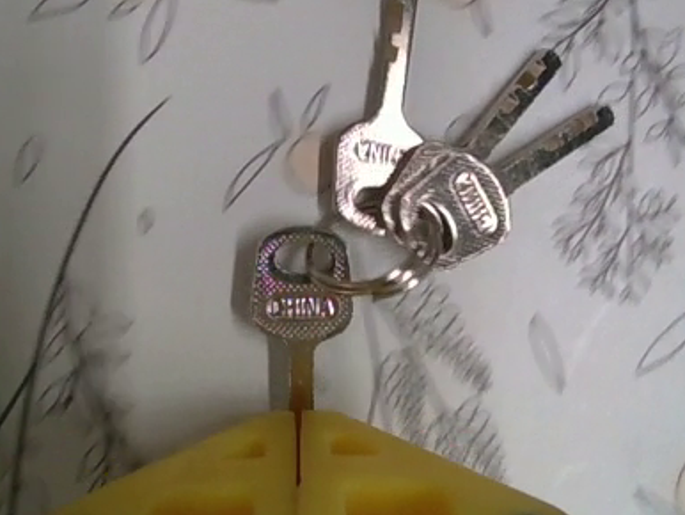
Guess how far the spot at pixel (566, 356) is from the lens. Answer: 4.1 inches.
What is the distance between the spot at pixel (6, 59) and the spot at pixel (224, 329), measured point to point? Answer: 2.0 inches.
Depth estimate for the spot at pixel (6, 59), please. Answer: 3.8 inches.
the depth at the spot at pixel (268, 201)? Answer: 4.0 inches.
Quick one: depth of the spot at pixel (661, 352)? Answer: 4.2 inches.
Along the viewing direction, how far away is the spot at pixel (224, 329)? Answer: 3.9 inches.
Checking: how far is the spot at pixel (661, 352) from the spot at pixel (39, 292)? Answer: 3.6 inches.
What's the camera's distance to the spot at pixel (39, 292)? Answer: 3.8 inches.
